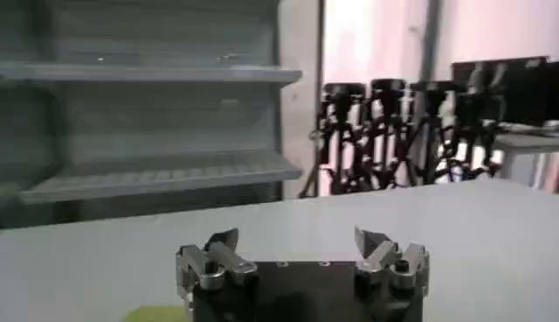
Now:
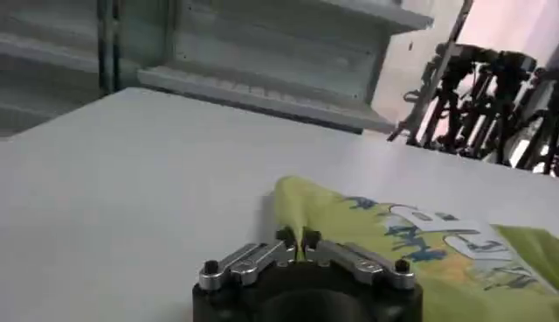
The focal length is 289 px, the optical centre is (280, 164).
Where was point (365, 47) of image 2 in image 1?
[260, 103]
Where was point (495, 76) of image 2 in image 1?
[378, 100]
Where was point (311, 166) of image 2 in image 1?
[166, 276]
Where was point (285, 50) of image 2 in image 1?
[185, 125]
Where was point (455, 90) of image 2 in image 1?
[347, 121]
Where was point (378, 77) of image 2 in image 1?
[281, 125]
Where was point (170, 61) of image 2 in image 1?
[68, 165]
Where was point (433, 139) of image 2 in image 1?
[345, 167]
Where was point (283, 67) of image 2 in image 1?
[188, 141]
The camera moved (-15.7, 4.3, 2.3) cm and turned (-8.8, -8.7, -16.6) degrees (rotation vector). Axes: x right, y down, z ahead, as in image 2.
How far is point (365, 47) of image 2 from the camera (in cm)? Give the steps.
Match in image 1: (260, 103)
Lens distortion: small
With the camera's turn undone = (260, 103) rotated by (8.8, 8.7, 16.6) degrees = (329, 58)
Shift in x = 329 - 365 = -36 px
Pixels from centre = 329 - 280 = 49 px
Depth = (focal length × move right - pixels from centre × move ahead) / shift = (289 × (-15.7) - 49 × 2.3) / (-36) = (-4537.3 - 112.7) / (-36) = -4650 / (-36) = 129.2 cm
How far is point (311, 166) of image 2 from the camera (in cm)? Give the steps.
Match in image 1: (166, 276)
Lens distortion: small
With the camera's turn undone = (166, 276) rotated by (8.8, 8.7, 16.6) degrees = (198, 196)
Shift in x = 198 - 311 = -113 px
Pixels from centre = 198 - 280 = -82 px
Depth = (focal length × move right - pixels from centre × move ahead) / shift = (289 × (-15.7) - (-82) × 2.3) / (-113) = (-4537.3 - (-188.6)) / (-113) = -4348.7 / (-113) = 38.5 cm
